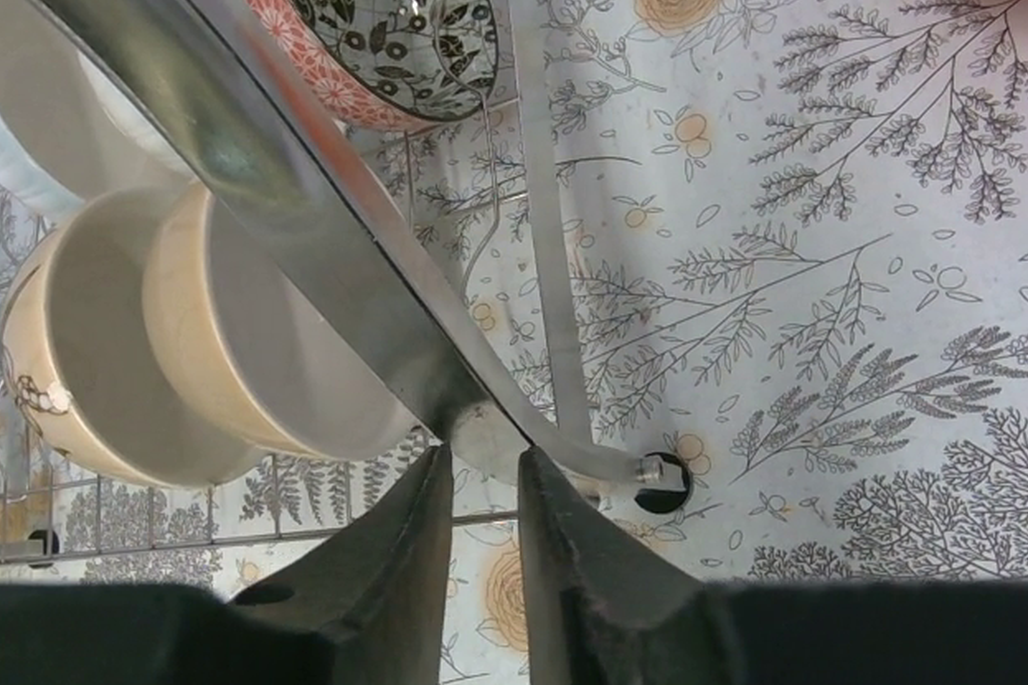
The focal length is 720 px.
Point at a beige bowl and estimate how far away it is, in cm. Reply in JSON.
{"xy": [98, 403], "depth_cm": 23.3}
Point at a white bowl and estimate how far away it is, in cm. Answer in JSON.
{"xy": [55, 152], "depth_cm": 28.2}
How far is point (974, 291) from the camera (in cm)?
23.8
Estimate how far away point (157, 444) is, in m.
0.25
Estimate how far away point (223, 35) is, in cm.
8.4
